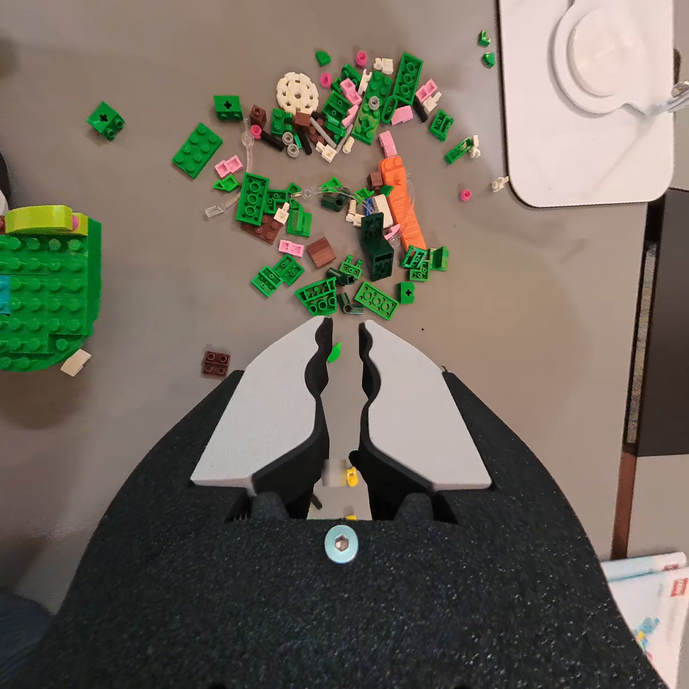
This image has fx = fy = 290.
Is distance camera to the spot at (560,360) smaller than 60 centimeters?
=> yes
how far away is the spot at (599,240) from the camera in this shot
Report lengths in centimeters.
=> The spot at (599,240) appears at a camera distance of 25.8 centimeters.
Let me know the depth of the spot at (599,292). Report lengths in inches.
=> Measured from the camera, the spot at (599,292) is 10.3 inches away.
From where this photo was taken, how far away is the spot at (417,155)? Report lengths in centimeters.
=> The z-distance from the camera to the spot at (417,155) is 22.2 centimeters.
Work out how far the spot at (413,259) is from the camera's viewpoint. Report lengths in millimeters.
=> Looking through the camera, the spot at (413,259) is about 219 millimeters away.
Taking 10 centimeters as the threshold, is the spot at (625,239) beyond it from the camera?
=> yes
